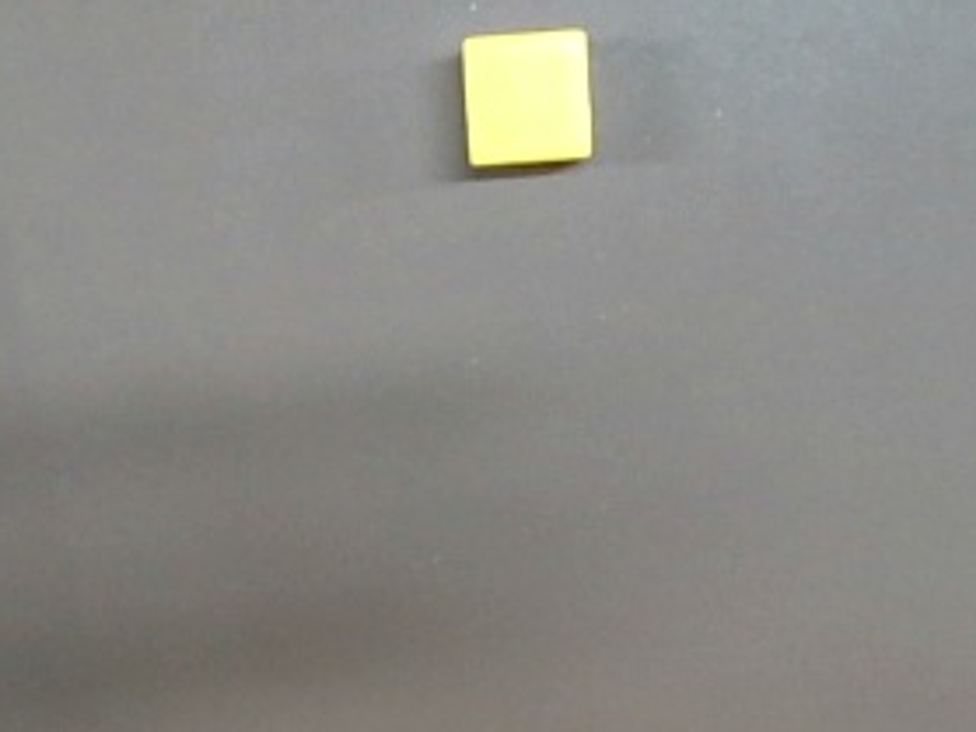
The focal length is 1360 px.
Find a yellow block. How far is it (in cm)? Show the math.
Pixel: (529, 99)
Edges: (526, 33), (526, 169)
Span in the image = 169 - 33 = 136 px
Physical span: about 5.4 cm
Depth = focal length * physical span / span in the image = 1360 * 5.4 / 136 = 54.0 cm
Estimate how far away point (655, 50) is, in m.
0.575
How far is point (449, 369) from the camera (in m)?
0.615
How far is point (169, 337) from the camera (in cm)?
61.6
